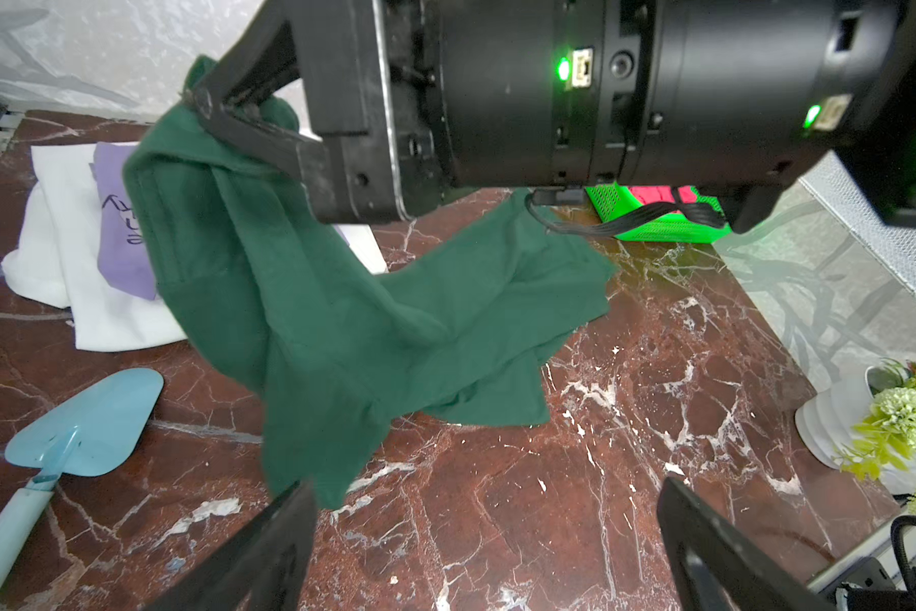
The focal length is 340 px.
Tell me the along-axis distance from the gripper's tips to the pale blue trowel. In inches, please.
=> ~5.1 inches
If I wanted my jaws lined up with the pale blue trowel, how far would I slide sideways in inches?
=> left by 11.8 inches
